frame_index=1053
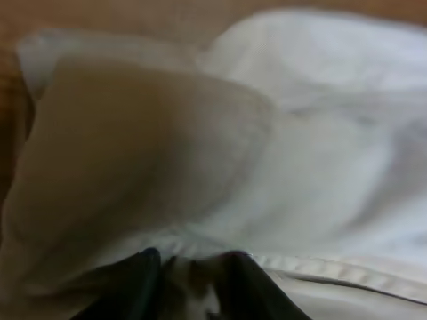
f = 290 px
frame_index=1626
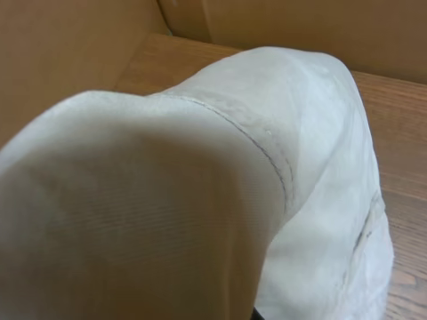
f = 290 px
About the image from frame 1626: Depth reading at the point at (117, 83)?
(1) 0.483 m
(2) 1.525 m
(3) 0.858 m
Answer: (1)
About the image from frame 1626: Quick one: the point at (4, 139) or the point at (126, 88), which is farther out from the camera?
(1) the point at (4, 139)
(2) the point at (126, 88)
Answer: (2)
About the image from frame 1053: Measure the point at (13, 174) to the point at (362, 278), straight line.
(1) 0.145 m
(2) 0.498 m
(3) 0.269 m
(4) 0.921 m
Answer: (1)
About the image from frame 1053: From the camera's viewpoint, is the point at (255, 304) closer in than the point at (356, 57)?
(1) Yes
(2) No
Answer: (1)
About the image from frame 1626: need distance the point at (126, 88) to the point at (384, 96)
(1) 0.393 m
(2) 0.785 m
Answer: (1)
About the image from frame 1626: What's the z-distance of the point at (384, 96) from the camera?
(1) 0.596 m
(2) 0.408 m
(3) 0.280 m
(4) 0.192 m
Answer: (2)
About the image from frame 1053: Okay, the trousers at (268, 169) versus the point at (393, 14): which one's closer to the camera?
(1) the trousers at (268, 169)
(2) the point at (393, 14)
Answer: (1)
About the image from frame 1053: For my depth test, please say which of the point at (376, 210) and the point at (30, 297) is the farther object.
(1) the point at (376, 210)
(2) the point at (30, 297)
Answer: (1)
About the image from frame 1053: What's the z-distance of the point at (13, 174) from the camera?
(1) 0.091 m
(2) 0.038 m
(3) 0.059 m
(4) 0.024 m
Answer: (1)
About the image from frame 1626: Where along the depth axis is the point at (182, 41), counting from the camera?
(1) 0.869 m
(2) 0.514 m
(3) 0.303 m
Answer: (2)
